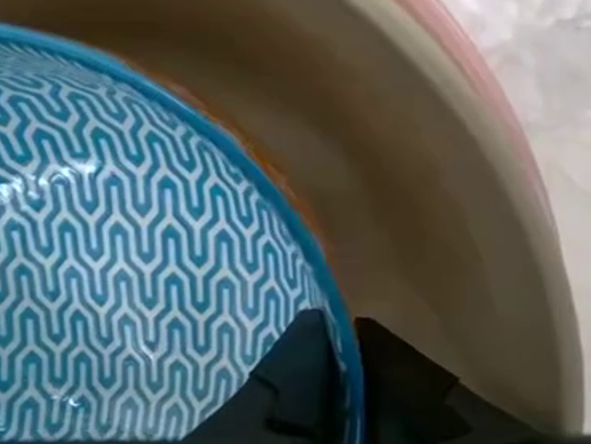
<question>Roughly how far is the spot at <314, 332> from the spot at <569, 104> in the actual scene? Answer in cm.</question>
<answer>12.7</answer>
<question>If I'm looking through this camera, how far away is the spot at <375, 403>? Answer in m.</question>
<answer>0.083</answer>
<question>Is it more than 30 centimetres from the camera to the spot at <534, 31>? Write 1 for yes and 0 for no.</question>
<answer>0</answer>
